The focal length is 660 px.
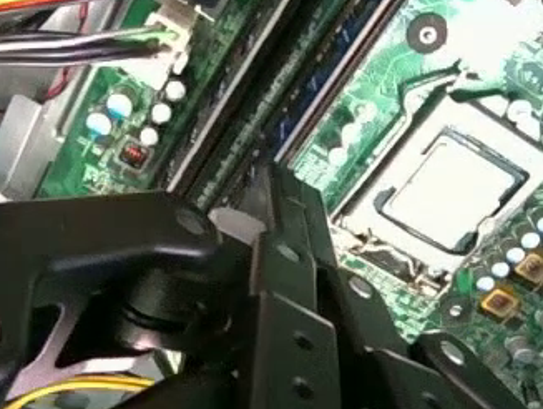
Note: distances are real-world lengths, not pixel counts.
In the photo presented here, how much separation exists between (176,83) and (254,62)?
0.026 meters

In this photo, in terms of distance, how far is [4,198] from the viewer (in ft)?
0.726

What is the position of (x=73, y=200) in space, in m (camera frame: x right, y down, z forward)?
(-0.032, -0.001, 0.104)

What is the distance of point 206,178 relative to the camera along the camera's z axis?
0.220 metres

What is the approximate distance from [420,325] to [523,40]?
0.363ft

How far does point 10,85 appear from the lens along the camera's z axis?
22.4 cm

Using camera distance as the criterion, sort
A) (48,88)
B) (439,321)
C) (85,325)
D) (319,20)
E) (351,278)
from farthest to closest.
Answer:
(439,321) > (48,88) > (319,20) > (351,278) > (85,325)

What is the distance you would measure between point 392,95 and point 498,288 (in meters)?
0.084

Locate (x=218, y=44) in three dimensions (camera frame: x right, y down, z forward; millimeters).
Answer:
(-16, -48, 202)

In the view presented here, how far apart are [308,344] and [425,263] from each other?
0.150m

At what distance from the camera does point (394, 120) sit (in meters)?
0.215

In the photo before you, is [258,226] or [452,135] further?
[452,135]

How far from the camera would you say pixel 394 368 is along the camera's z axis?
3.95 inches

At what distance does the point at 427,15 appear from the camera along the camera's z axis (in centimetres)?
19.9

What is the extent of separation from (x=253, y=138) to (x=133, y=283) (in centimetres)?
11.1

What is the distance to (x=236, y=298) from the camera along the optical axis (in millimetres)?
111

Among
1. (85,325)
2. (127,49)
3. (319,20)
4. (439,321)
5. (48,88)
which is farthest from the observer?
(439,321)

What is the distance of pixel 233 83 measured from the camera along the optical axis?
0.600 ft

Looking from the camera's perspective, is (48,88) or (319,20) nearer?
(319,20)

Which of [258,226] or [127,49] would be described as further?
[127,49]

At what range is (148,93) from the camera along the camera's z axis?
0.210m

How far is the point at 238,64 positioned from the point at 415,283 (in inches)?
4.29

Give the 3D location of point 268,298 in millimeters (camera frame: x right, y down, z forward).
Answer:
(-1, 14, 101)
